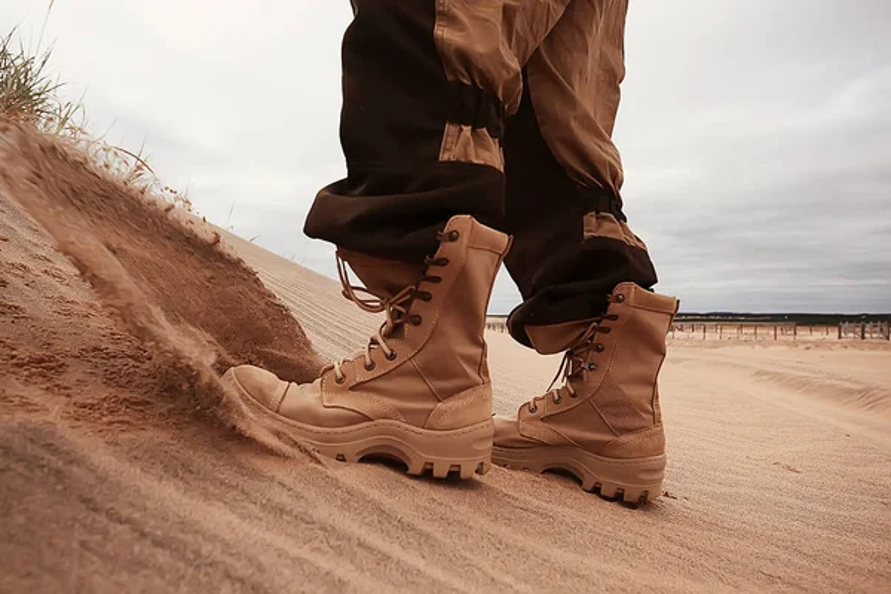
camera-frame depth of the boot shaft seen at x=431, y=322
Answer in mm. 804mm
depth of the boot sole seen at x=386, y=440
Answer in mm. 790mm
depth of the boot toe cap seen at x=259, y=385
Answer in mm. 837mm
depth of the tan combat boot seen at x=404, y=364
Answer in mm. 809mm
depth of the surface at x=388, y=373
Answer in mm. 813mm
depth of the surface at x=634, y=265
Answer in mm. 978mm
